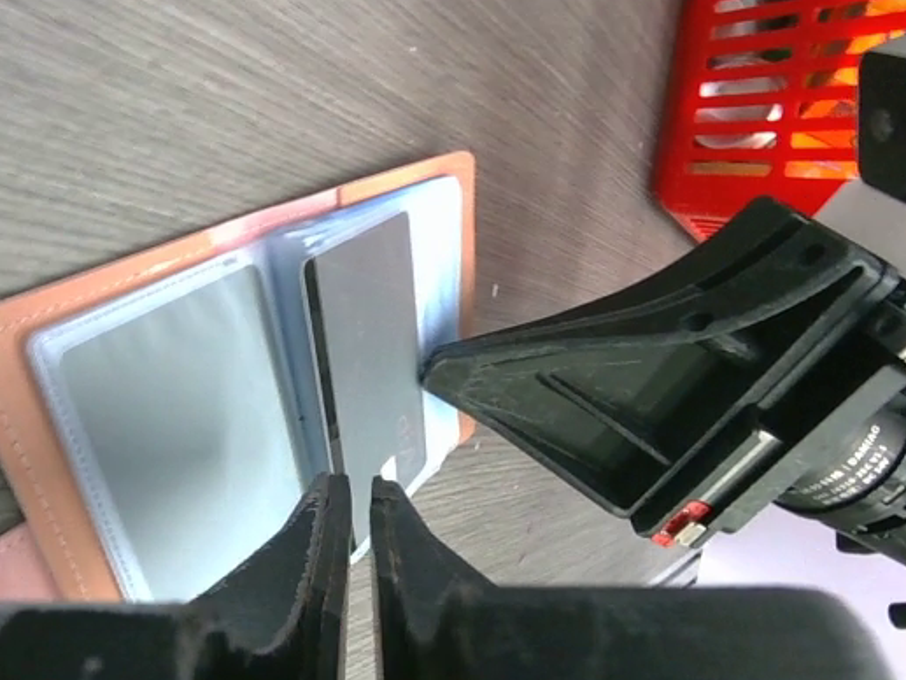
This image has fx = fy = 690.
Estimate the distance from the fingertips to the grey credit card at (361, 311). Measure in inches.
The grey credit card at (361, 311) is located 2.3 inches from the end effector's fingertips.
